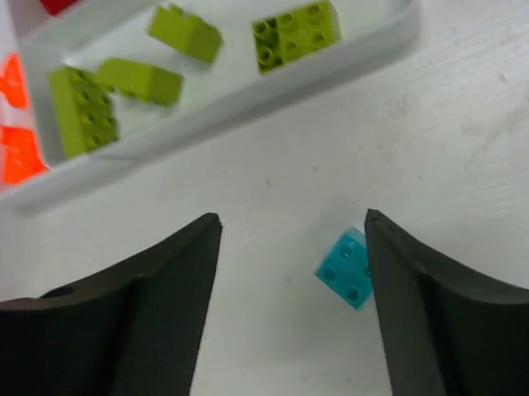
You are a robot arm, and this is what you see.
The z-distance from the camera to the small teal brick near (344, 272) is 0.202 metres.
Measured across, the lime green brick near (184, 31) comes to 0.023 metres.
